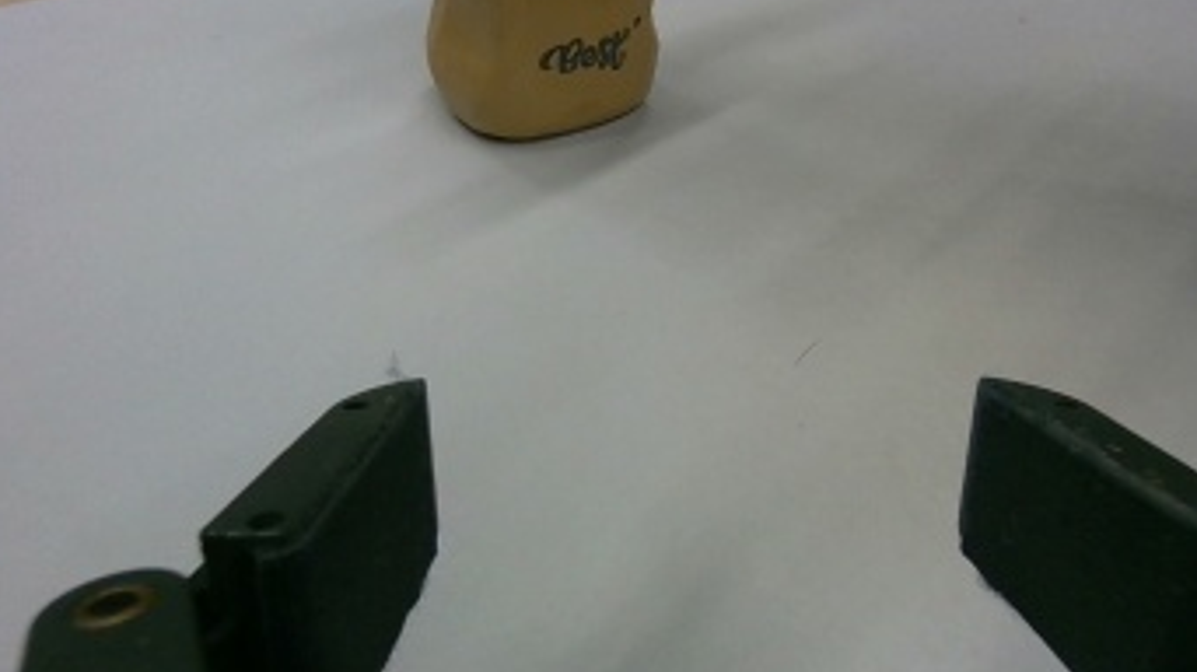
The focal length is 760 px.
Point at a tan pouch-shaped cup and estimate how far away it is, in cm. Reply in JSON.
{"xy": [540, 15], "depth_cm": 23.7}
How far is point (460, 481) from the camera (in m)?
0.179
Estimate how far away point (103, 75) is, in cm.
28.4
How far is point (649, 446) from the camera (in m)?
0.190
